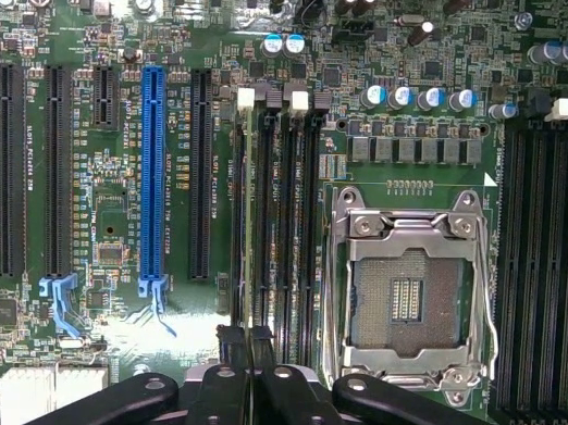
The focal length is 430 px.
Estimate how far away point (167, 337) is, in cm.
19.5
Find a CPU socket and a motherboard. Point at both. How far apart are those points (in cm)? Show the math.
CPU socket: pixel (414, 319), depth ≈ 19.8 cm
Motherboard: pixel (135, 162), depth ≈ 19.1 cm
Difference across the image ≈ 14.6 cm
Depth difference = 19.8 - 19.1 = 0.7 cm
Total distance = √(difference across the image² + depth difference²) = √(14.6² + 0.7²) = 14.6 cm
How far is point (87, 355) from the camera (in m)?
0.194
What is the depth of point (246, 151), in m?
0.186
